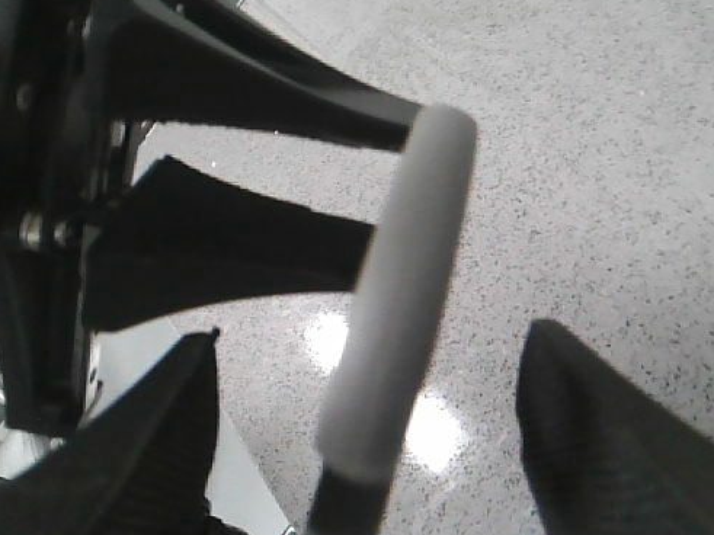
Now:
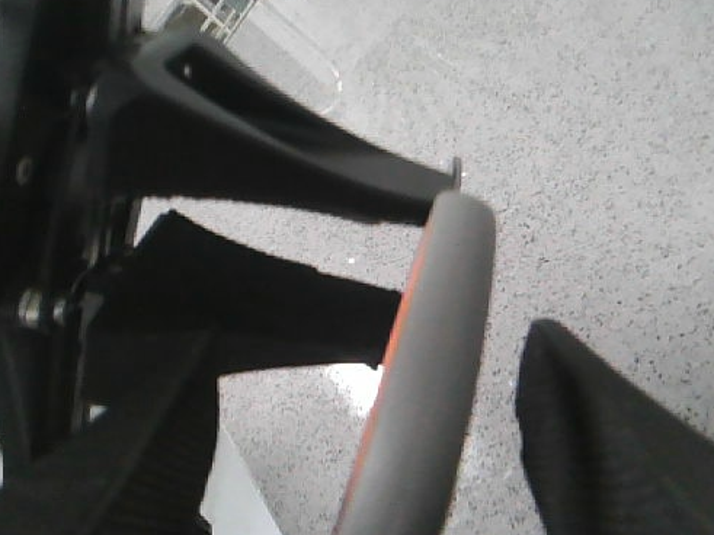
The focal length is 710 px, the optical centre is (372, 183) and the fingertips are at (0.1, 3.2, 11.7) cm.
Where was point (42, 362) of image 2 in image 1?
[43, 291]
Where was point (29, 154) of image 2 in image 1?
[29, 81]
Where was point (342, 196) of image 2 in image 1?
[332, 124]
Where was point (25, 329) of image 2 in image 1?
[27, 251]
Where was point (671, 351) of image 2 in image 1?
[660, 313]
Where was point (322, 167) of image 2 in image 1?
[312, 94]
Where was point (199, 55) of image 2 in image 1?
out of view
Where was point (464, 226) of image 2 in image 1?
[443, 128]
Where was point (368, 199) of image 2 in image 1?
[356, 126]
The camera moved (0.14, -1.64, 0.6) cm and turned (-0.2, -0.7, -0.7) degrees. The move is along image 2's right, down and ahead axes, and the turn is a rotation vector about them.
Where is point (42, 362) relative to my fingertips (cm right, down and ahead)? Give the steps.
Match in image 1: (43, 291)
Lens distortion: small
Without the rotation = (43, 291) rotated by (0.2, 0.7, 0.7) degrees = (52, 284)
Shift in y = 284 - 362 = -78 px
Pixels from centre = 284 - 183 = 101 px
Depth = (focal length * move down - pixels from centre * move ahead) / shift = (710 * (-1.64) - 101 * 0.6) / (-78) = (-1164.4 - 60.6) / (-78) = -1225 / (-78) = 15.7 cm
Right of the camera = (x - centre x) * depth / focal length = (42 - 372) * 15.7 / 710 = -7.3 cm
Down from the camera = (y - centre y) * depth / focal length = (362 - 183) * 15.7 / 710 = 4.0 cm
From the fingertips = (right, down, depth) - fingertips = (-7.3, 4.0, 15.7) - (0.1, 3.2, 11.7) = (-7.4, 0.8, 4.0) cm
Between the fingers? no
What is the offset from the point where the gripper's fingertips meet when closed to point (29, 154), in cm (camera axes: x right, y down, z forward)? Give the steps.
Match in image 1: (29, 81)
Lens distortion: small
Without the rotation = (29, 81) rotated by (0.2, 0.7, 0.7) degrees = (41, 75)
Shift in y = 75 - 154 = -79 px
Pixels from centre = 75 - 183 = -108 px
Depth = (focal length * move down - pixels from centre * move ahead) / shift = (710 * (-1.64) - (-108) * 0.6) / (-79) = (-1164.4 - (-64.8)) / (-79) = -1099.6 / (-79) = 13.9 cm
Right of the camera = (x - centre x) * depth / focal length = (29 - 372) * 13.9 / 710 = -6.7 cm
Down from the camera = (y - centre y) * depth / focal length = (154 - 183) * 13.9 / 710 = -0.6 cm
From the fingertips = (right, down, depth) - fingertips = (-6.7, -0.6, 13.9) - (0.1, 3.2, 11.7) = (-6.8, -3.8, 2.2) cm
Between the fingers? no
